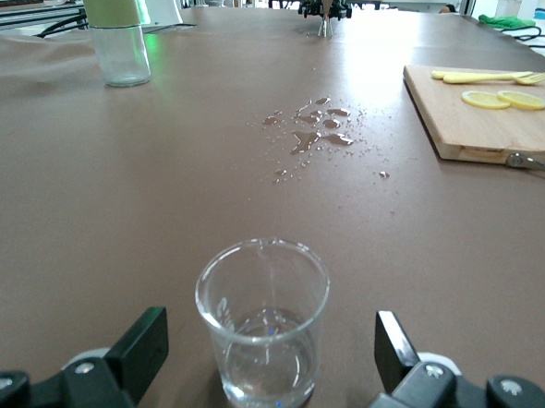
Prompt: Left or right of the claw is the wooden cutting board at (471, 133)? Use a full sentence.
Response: Measured against the claw, the wooden cutting board at (471, 133) lies right.

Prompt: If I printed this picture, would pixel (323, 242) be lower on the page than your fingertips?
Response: No.

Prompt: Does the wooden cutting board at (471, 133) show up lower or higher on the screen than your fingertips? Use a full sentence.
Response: The wooden cutting board at (471, 133) is higher in the image.

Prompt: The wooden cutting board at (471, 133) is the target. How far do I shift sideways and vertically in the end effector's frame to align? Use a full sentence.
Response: To line the gripper up with the wooden cutting board at (471, 133) in its own frame, it should move 18.8 cm right and 9.2 cm up.

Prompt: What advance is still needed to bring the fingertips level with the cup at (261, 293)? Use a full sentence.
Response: The approach-axis offset between the TCP and the cup at (261, 293) is 2.6 cm.

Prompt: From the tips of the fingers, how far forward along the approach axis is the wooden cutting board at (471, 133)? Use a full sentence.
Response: The gripper's remaining advance to be level with the wooden cutting board at (471, 133) is 20.5 cm.

